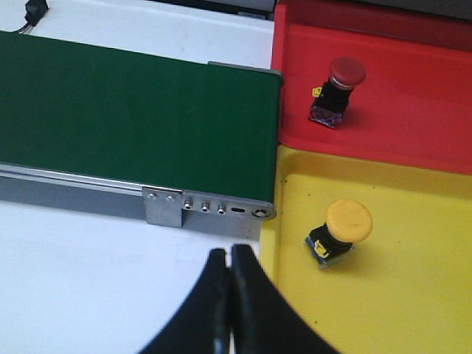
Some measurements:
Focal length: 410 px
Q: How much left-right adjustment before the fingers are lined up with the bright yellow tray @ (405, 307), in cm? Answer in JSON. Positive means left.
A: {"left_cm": -15.6}
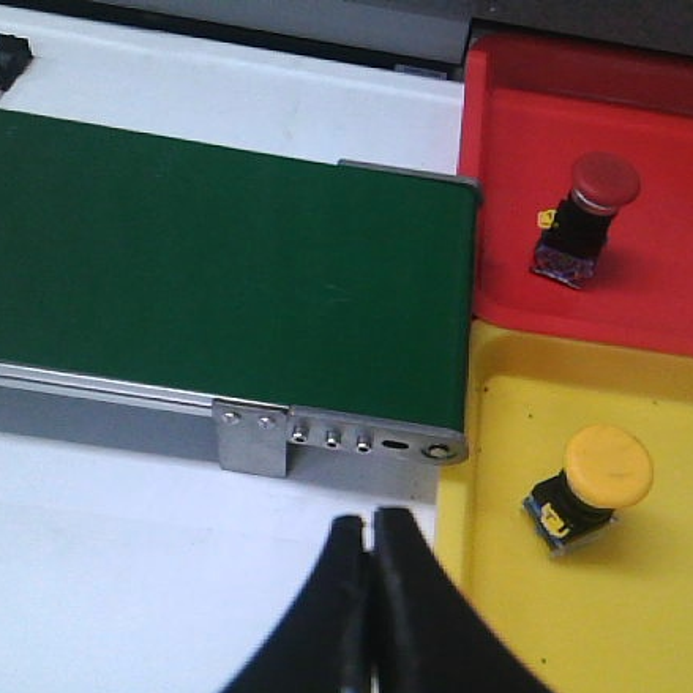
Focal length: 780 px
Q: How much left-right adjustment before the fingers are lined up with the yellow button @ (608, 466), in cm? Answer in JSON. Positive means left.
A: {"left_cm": -9.7}
